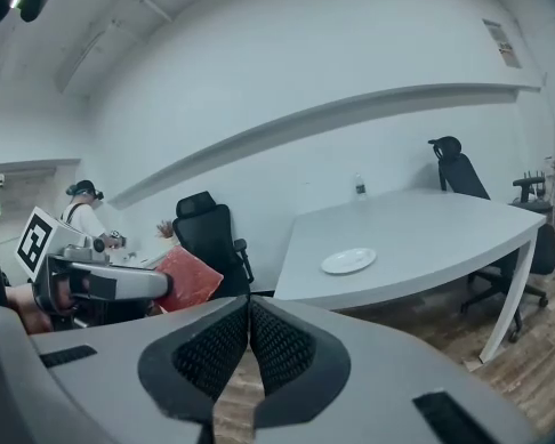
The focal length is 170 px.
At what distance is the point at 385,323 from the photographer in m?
1.027

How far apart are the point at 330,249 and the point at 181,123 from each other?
4.919 ft

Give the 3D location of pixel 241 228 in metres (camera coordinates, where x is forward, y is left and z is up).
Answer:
(1.536, 0.324, -0.064)

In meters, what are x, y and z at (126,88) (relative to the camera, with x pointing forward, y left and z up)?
(1.150, 1.619, 1.494)

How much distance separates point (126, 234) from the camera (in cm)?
180.7

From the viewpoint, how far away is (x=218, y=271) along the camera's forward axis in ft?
4.700

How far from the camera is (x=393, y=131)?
1.148 metres

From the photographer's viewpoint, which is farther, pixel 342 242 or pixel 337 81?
pixel 337 81

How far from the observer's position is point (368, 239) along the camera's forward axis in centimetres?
66.1

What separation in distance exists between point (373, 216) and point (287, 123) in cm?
91.7

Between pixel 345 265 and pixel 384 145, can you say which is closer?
pixel 345 265

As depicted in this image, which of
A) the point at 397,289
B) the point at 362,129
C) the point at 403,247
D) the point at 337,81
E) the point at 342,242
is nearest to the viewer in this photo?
the point at 397,289

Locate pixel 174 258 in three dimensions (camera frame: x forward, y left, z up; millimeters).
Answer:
(150, 101, -37)

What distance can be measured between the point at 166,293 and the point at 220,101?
145.6cm

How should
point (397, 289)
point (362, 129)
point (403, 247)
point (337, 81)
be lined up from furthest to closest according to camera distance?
point (362, 129) > point (337, 81) > point (403, 247) > point (397, 289)

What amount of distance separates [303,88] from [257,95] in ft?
1.095

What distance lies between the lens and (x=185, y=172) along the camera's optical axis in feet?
4.791

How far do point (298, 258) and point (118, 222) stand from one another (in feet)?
8.218

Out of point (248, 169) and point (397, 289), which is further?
point (248, 169)

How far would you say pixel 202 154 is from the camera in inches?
53.69

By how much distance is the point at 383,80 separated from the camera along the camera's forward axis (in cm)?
92.7

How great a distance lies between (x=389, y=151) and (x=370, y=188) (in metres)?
0.335

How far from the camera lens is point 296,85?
40.58 inches
